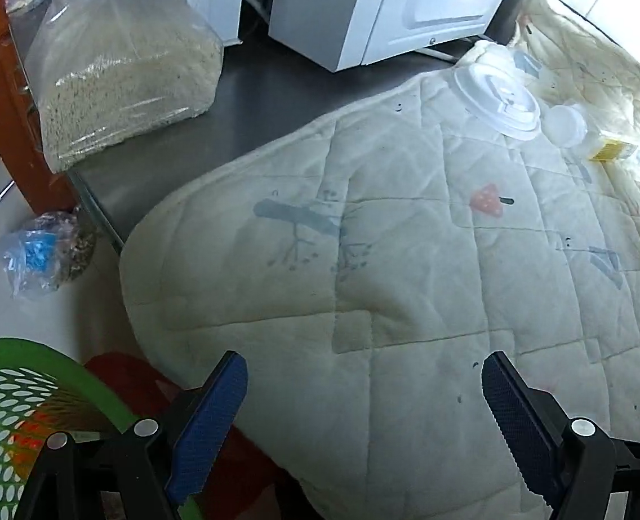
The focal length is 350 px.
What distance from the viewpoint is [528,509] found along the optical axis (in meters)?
0.111

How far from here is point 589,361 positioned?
0.154 metres

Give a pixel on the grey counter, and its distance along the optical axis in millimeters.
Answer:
(227,125), 199 millimeters

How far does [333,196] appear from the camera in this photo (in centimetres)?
17.5

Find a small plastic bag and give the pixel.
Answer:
(43, 254)

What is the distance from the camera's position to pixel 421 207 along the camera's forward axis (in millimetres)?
182

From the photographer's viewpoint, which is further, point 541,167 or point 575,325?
point 541,167

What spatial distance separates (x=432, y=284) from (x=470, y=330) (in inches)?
1.13

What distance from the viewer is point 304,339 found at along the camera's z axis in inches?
5.41

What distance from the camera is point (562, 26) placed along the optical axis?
0.264 metres

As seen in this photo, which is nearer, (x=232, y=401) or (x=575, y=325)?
(x=232, y=401)

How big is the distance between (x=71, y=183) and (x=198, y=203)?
0.353 feet

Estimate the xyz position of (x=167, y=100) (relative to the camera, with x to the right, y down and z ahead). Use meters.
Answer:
(-0.093, -0.093, 0.176)

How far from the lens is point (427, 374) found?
0.138m

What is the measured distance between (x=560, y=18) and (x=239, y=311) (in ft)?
1.447

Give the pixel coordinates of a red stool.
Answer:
(136, 373)

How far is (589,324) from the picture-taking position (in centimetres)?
16.7

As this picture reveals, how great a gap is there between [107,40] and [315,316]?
0.185m

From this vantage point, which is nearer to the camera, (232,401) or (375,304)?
(232,401)

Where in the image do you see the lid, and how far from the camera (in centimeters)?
[500,97], 23.9 centimeters

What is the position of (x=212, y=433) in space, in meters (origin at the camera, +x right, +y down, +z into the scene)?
(-0.031, 0.047, 0.085)
